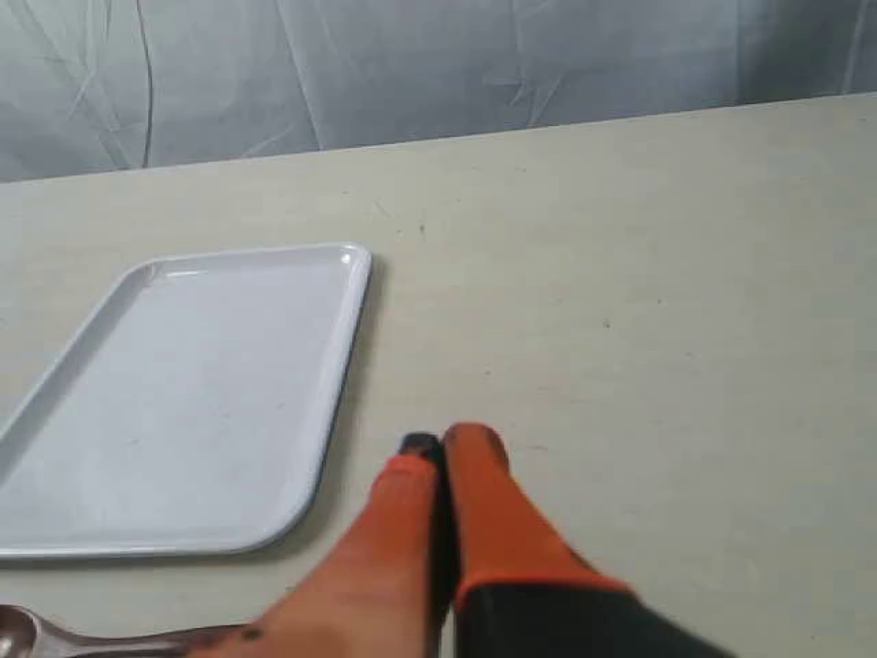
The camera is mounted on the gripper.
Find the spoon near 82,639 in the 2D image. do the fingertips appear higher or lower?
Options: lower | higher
higher
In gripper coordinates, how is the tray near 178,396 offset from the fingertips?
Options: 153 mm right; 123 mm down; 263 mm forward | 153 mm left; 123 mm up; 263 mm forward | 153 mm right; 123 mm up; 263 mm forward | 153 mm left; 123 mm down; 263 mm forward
153 mm left; 123 mm down; 263 mm forward
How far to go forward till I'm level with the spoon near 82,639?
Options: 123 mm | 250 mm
123 mm
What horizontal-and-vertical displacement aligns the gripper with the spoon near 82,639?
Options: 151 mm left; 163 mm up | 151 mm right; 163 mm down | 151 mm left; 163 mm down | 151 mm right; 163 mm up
151 mm left; 163 mm down
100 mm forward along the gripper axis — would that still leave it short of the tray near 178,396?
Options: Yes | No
Yes
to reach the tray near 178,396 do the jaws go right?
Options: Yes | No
No
